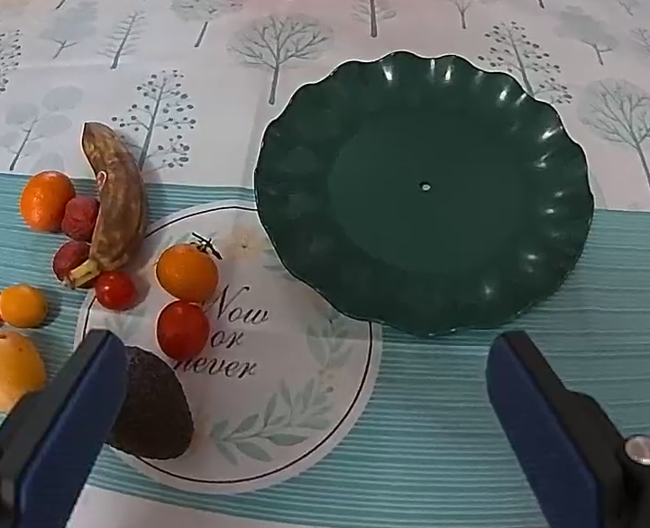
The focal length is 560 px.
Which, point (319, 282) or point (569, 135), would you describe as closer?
point (319, 282)

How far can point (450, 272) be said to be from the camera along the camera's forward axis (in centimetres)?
36.0

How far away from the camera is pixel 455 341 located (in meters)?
0.346

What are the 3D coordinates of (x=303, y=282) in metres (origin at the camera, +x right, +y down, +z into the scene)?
(-0.013, 0.011, 0.339)

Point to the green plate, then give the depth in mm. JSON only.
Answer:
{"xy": [423, 199], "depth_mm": 387}

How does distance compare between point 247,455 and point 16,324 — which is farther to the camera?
point 16,324

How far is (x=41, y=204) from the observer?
0.365 meters

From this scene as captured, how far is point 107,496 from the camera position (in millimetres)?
303

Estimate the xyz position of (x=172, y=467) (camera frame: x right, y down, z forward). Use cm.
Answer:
(-9.1, 12.7, 31.3)

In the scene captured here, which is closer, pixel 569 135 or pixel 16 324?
pixel 16 324

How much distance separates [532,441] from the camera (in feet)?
0.329

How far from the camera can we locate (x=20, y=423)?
8.6cm

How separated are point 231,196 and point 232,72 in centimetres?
13.9

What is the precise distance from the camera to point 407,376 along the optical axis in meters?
0.337

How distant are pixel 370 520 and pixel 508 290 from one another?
0.165 meters

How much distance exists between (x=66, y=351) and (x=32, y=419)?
29.1cm

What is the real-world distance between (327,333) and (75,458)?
0.264 metres

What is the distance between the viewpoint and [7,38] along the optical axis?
1.710ft
